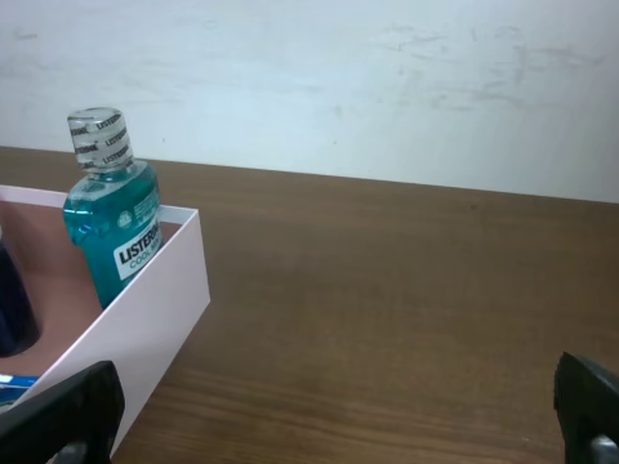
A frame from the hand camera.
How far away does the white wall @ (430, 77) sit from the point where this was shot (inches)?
~21.2 inches
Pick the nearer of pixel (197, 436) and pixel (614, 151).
pixel (197, 436)
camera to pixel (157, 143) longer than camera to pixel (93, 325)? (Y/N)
Y
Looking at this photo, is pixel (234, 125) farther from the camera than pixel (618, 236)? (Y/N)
Y
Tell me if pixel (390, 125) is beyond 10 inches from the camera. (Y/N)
Y
